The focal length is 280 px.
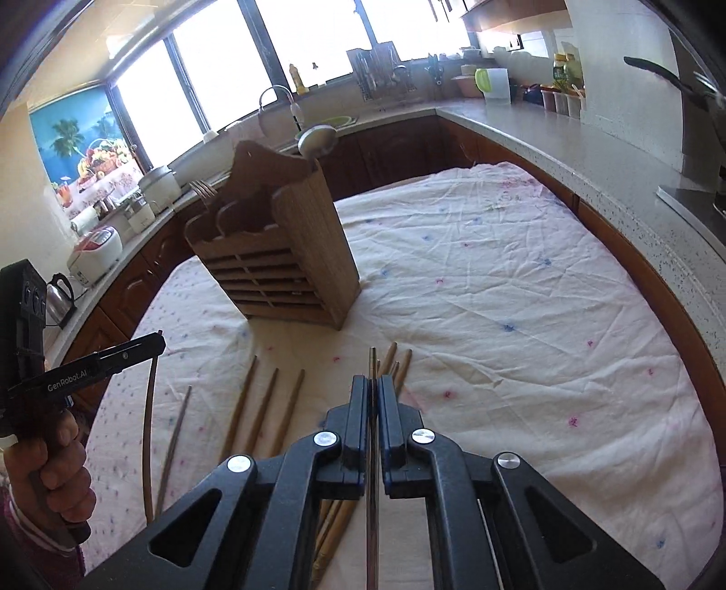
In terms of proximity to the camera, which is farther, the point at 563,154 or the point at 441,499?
the point at 563,154

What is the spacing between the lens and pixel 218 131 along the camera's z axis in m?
1.51

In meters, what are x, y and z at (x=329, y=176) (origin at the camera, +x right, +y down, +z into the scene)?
(-0.180, -0.616, 1.163)

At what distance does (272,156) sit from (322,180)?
5.6cm

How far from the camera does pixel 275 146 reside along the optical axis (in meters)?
1.46

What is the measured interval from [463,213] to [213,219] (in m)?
0.31

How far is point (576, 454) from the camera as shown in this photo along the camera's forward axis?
0.12 metres

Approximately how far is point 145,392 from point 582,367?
494 millimetres

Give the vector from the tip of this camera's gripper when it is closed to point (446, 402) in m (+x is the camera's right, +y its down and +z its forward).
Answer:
(0.054, 0.027, 0.056)

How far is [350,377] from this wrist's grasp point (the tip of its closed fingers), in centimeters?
9.8

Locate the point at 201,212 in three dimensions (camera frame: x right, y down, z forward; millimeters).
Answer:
(-899, -536, 1239)

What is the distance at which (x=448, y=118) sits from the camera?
30.84 inches

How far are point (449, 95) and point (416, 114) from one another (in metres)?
0.47

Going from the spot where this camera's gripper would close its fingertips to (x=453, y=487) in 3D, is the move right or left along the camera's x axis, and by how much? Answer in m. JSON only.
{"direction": "right", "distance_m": 0.019}

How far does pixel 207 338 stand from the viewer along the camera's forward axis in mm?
322

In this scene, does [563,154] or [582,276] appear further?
[563,154]

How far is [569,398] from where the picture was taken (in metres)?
0.15

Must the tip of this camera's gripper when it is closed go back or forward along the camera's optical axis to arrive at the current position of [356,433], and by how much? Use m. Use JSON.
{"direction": "back", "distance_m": 0.051}

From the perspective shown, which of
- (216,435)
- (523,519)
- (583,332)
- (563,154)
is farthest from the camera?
(563,154)

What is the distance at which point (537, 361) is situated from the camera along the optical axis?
181mm

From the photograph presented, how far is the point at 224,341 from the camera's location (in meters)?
0.31

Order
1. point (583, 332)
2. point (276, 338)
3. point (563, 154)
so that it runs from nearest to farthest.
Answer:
point (583, 332) < point (276, 338) < point (563, 154)

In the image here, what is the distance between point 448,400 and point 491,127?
60.2 cm

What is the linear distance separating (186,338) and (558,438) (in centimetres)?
43.8

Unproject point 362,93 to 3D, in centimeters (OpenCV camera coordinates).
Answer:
(-3.3, -114.9, 114.1)

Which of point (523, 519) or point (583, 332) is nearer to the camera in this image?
point (523, 519)

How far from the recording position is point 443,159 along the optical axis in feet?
3.54
